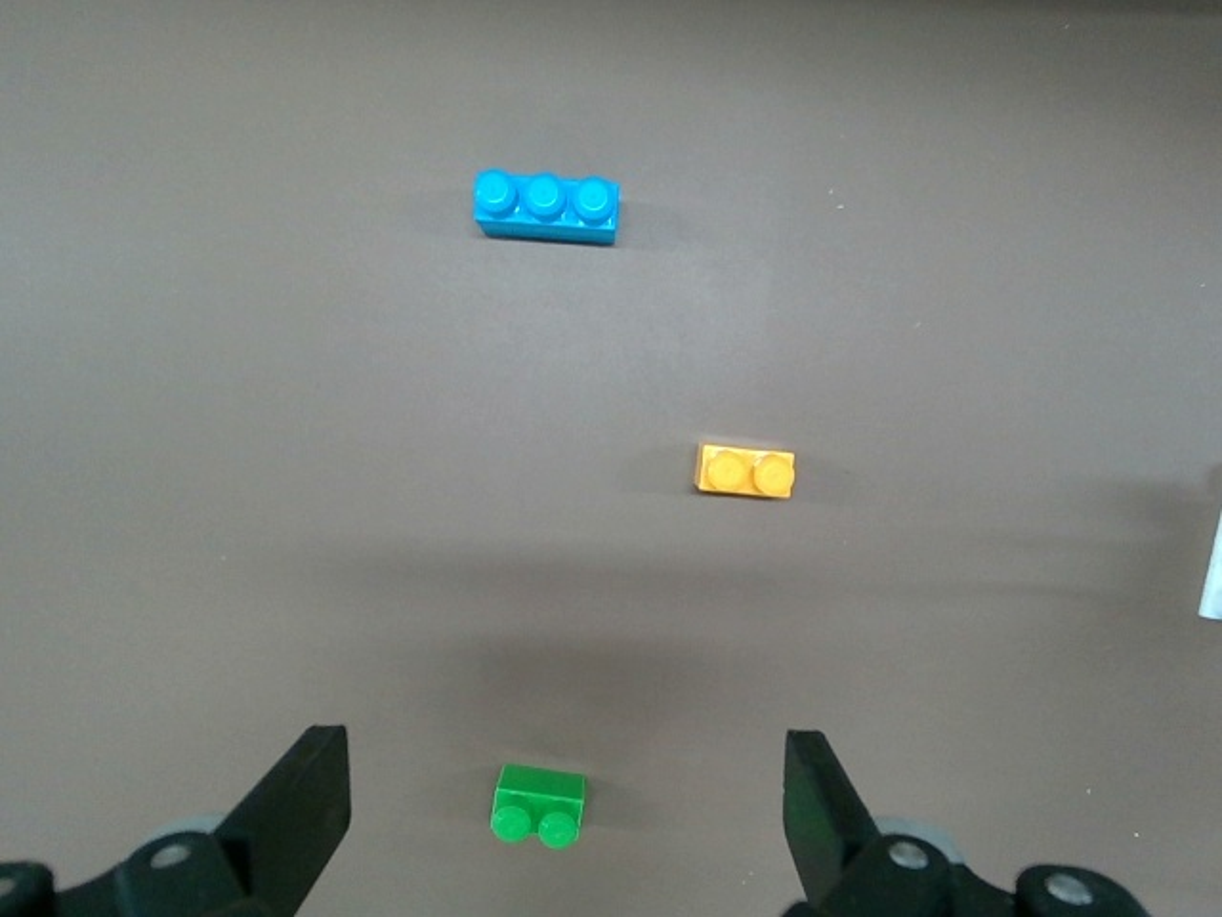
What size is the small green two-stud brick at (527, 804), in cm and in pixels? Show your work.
Actual span ≈ 6.1 cm
Endpoints: (493, 800), (580, 812)
Span in the image = √((580 − 493)² + (812 − 800)²) = 88 px
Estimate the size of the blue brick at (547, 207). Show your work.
Actual span ≈ 9.3 cm
Endpoints: (475, 203), (618, 211)
Span in the image = √((618 − 475)² + (211 − 203)²) = 143 px
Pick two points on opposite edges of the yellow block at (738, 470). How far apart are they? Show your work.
Actual span ≈ 6.3 cm
Endpoints: (698, 466), (793, 476)
Span in the image = √((793 − 698)² + (476 − 466)²) = 96 px
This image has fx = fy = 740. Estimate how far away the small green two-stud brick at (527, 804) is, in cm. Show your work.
Distance = focal length × actual span / span in the image = 740 × 6.1 / 88 = 51.3 cm
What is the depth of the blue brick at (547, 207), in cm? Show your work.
Distance = focal length × actual span / span in the image = 740 × 9.3 / 143 = 48.1 cm
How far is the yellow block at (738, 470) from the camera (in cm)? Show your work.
Distance = focal length × actual span / span in the image = 740 × 6.3 / 96 = 48.6 cm
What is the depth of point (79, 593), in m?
0.535
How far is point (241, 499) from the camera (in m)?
0.533
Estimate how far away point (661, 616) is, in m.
0.547
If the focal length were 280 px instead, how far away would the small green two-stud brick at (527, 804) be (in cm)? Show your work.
Distance = focal length × actual span / span in the image = 280 × 6.1 / 88 = 19.4 cm
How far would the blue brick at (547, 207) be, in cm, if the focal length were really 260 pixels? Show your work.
Distance = focal length × actual span / span in the image = 260 × 9.3 / 143 = 16.9 cm
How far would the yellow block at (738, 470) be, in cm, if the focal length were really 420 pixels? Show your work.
Distance = focal length × actual span / span in the image = 420 × 6.3 / 96 = 27.6 cm
